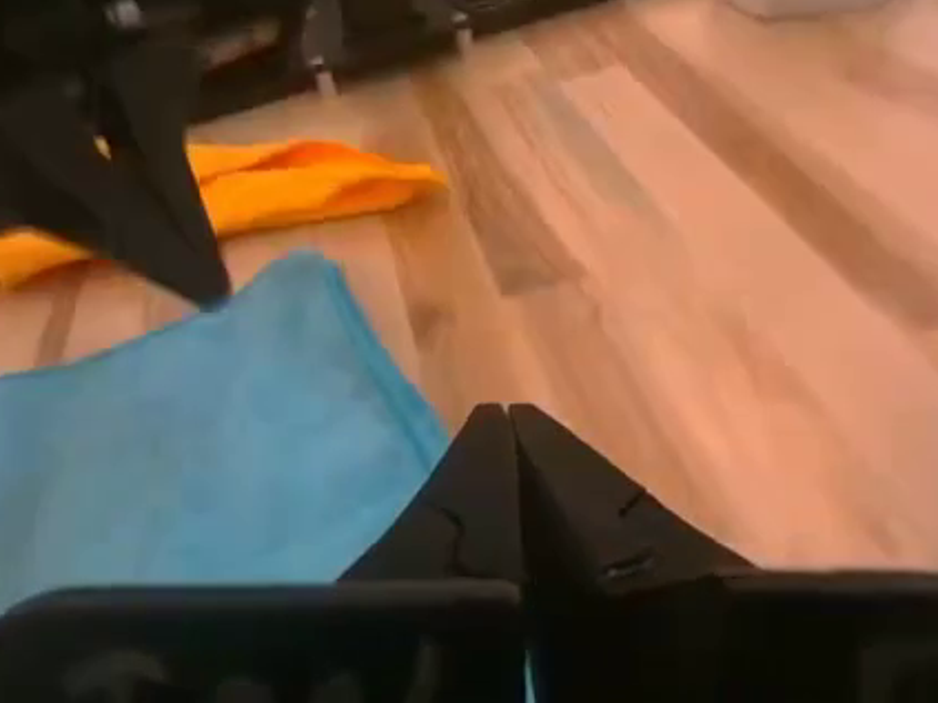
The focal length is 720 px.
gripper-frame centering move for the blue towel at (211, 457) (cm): left: 10.1 / down: 10.5
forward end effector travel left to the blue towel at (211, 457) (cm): 15.7
